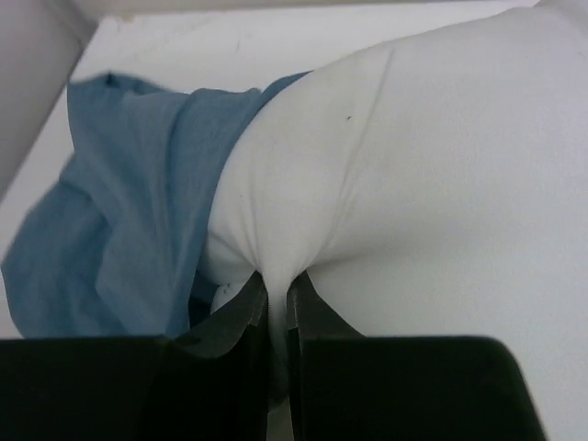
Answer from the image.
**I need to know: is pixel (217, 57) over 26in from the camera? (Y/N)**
N

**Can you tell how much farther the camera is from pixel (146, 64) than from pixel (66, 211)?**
4in

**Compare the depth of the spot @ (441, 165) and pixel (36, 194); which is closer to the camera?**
the spot @ (441, 165)

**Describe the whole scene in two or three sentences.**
A black two-fingered gripper at the bottom of the view is pinching a bunched-up piece of white fabric. A crumpled blue cloth lies to the left on a pale surface. The image is a bit blurry, with a greyish area in the top left corner.

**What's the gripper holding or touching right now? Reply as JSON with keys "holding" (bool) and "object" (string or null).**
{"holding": true, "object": "white fabric"}

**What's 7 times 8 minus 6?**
7 times 8 minus 6 is 50.

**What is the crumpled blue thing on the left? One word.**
Cloth

